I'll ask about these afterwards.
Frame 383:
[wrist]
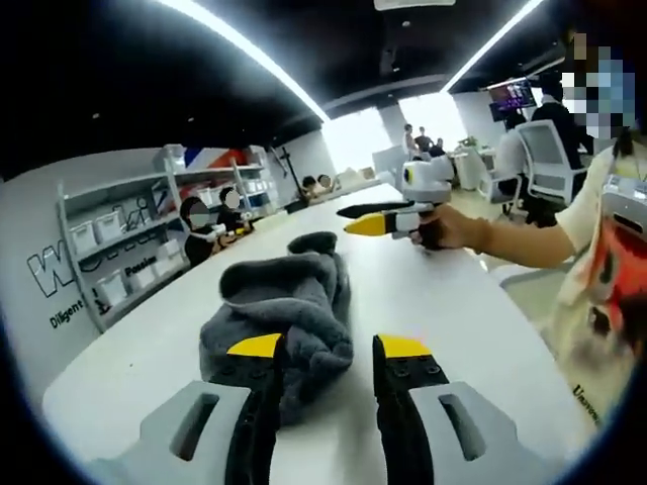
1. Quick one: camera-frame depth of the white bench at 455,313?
179 millimeters
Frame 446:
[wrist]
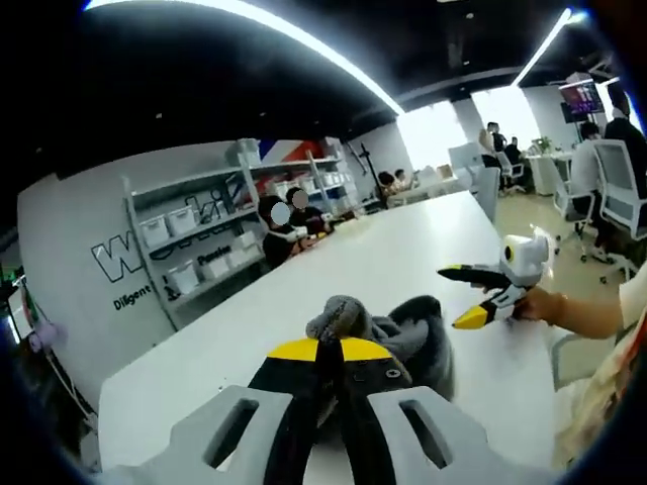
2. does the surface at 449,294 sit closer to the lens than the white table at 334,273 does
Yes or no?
Yes
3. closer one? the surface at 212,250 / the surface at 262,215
The surface at 262,215
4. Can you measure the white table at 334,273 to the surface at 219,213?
2535 millimeters
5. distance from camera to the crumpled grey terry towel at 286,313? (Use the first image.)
165 millimeters
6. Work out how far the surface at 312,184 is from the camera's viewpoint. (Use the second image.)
3700 millimeters
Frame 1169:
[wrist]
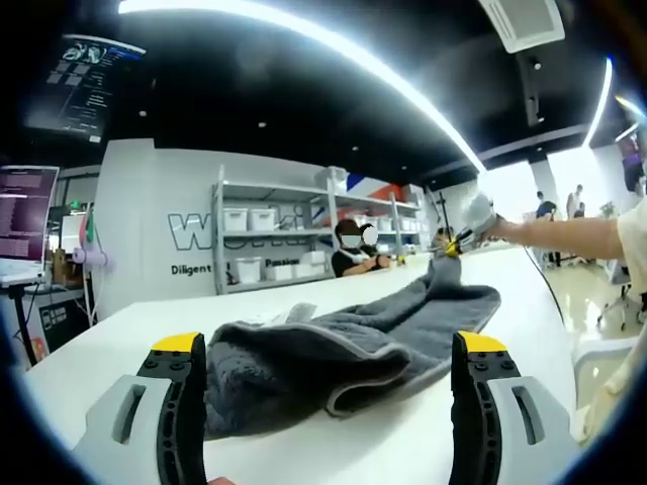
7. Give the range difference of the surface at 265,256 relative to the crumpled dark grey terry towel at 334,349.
2768 millimeters
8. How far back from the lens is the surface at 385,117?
2724 millimeters
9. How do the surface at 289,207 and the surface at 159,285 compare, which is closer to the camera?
The surface at 159,285
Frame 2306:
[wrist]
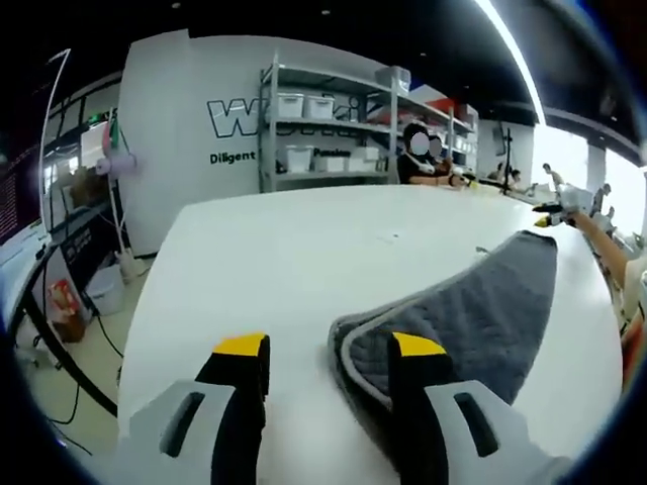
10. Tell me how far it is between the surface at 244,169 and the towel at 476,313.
2537 millimeters
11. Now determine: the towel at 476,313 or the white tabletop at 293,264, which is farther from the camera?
The white tabletop
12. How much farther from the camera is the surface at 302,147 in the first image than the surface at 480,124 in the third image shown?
3149 millimeters
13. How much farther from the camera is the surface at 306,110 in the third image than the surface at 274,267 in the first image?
2177 millimeters
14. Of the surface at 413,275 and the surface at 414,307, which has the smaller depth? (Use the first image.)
The surface at 414,307
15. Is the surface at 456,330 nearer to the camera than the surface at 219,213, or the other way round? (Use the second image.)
The surface at 456,330
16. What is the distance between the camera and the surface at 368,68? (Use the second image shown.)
2663 millimeters
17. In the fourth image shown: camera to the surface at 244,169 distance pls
2262 millimeters
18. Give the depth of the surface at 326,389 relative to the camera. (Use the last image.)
142 millimeters
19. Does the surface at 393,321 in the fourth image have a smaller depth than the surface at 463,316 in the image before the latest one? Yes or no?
Yes
